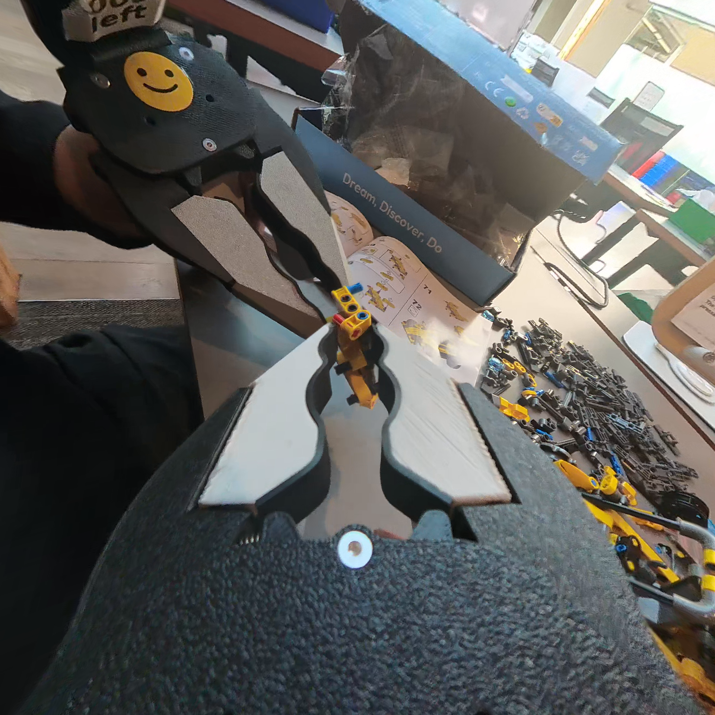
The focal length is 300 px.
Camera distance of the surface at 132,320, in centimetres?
90.7 centimeters.
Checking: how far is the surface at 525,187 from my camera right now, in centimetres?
33.9 centimeters.
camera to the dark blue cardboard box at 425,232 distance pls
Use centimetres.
35.5 centimeters.
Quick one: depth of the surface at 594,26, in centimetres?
451.1 centimeters.
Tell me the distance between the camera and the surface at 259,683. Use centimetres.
3.8 centimeters.
